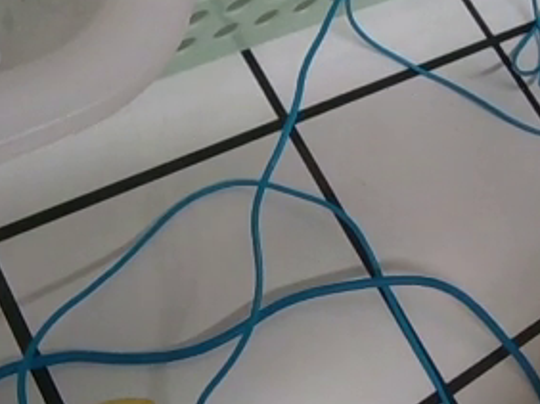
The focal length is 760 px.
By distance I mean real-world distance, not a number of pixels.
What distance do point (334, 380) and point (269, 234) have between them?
0.048 metres

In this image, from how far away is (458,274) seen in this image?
9.79 inches

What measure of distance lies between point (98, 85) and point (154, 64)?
1.0 cm

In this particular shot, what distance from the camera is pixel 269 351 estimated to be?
0.222 metres

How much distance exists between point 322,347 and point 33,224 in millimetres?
89

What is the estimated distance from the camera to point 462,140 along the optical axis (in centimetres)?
26.9

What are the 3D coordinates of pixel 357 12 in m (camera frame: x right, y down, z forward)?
(0.032, -0.071, 0.277)

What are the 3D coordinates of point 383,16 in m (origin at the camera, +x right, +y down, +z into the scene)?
(0.043, -0.070, 0.280)

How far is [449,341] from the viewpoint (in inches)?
9.39

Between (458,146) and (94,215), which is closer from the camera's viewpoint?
(94,215)

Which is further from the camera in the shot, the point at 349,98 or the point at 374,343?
the point at 349,98

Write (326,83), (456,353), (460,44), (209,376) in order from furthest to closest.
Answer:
(460,44) > (326,83) > (456,353) > (209,376)

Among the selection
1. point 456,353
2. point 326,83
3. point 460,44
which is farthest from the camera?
point 460,44

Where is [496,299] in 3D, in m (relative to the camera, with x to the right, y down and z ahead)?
(0.076, 0.033, 0.249)

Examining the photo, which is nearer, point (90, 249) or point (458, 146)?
point (90, 249)

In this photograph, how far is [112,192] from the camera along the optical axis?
0.744 ft

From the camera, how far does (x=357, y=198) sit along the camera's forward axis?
248mm

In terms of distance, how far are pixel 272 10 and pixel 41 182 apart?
0.085 m

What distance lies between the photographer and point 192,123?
0.794 feet

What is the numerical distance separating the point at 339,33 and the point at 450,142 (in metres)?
0.056

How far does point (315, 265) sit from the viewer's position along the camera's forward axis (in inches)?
9.27

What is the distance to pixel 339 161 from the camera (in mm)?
251

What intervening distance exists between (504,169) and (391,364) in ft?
0.286
